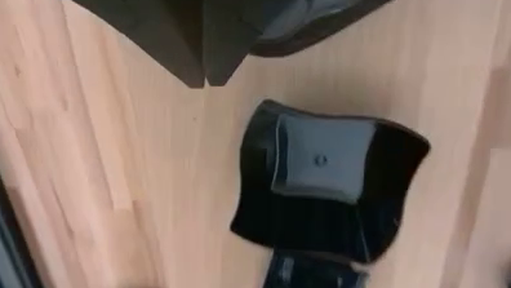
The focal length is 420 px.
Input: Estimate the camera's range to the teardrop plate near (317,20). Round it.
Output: Relative to the camera, the teardrop plate near (317,20) sits at a depth of 0.19 m.
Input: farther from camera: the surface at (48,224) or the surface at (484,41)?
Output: In terms of distance to the camera, between the surface at (48,224) and the surface at (484,41) the larger belongs to the surface at (48,224).
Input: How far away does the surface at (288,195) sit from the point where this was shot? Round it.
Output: The surface at (288,195) appears at a camera distance of 0.25 m.
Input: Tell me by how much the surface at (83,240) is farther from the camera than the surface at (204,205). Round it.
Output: The surface at (83,240) is farther from the camera than the surface at (204,205) by 0.24 m.
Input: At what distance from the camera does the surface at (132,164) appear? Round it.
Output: The distance from the camera to the surface at (132,164) is 0.45 m.
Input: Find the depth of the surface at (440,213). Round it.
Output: From the look of it, the surface at (440,213) is 0.26 m from the camera.
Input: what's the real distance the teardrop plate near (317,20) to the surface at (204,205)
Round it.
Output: The distance from the teardrop plate near (317,20) to the surface at (204,205) is 0.14 m.
